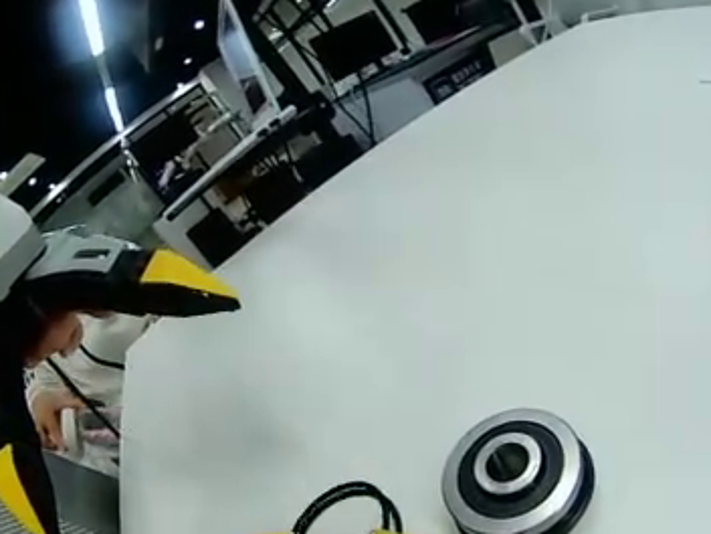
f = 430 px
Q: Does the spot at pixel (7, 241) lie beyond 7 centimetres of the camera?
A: Yes.
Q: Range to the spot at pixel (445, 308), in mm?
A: The spot at pixel (445, 308) sits about 216 millimetres away.
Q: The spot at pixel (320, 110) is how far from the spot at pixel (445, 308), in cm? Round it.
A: I get 61 centimetres.
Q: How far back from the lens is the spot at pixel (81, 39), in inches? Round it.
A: It's 110 inches away.
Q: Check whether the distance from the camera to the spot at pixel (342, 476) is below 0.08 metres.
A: No.
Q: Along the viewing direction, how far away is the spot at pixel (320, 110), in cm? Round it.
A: It's roughly 73 centimetres from the lens.
